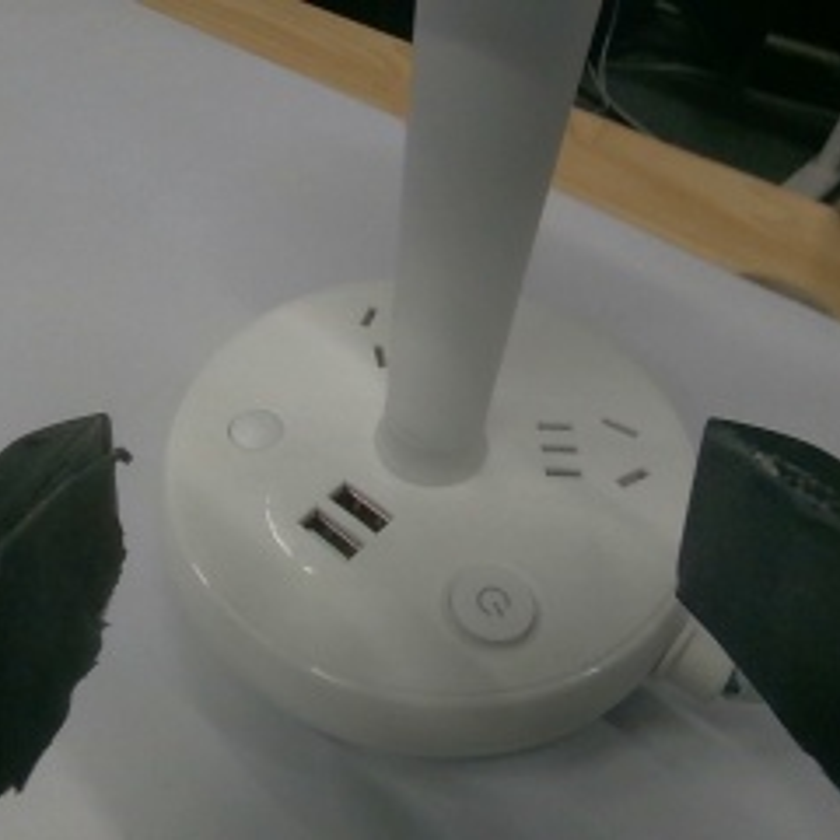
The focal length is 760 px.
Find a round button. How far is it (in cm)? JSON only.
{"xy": [491, 603], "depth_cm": 14.1}
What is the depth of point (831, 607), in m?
0.073
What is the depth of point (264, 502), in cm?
15.6
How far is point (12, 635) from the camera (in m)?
0.070
